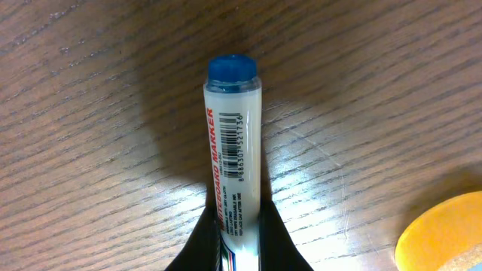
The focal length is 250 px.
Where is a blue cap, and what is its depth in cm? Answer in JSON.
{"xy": [231, 67], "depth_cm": 6.6}
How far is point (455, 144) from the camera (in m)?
0.08
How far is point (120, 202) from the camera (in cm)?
9.6
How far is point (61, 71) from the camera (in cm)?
7.4
